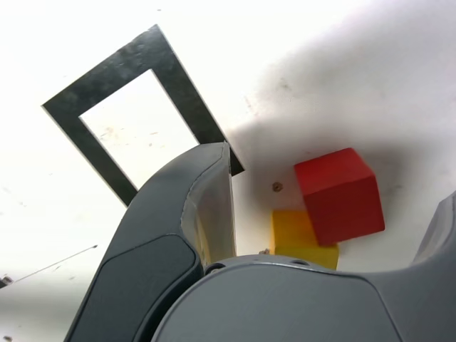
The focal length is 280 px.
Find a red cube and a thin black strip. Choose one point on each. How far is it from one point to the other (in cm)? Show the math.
Red cube: pixel (338, 184), depth ≈ 15.4 cm
Thin black strip: pixel (149, 51), depth ≈ 16.5 cm
Gap across the image ≈ 13.3 cm
Depth gap = 16.5 − 15.4 = 1.1 cm
Straight-line distance = √(gap across the image² + depth gap²) = √(13.3² + 1.1²) = 13.3 cm
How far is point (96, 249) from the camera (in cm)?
24.2
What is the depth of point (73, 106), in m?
0.184
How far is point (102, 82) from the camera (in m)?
0.175
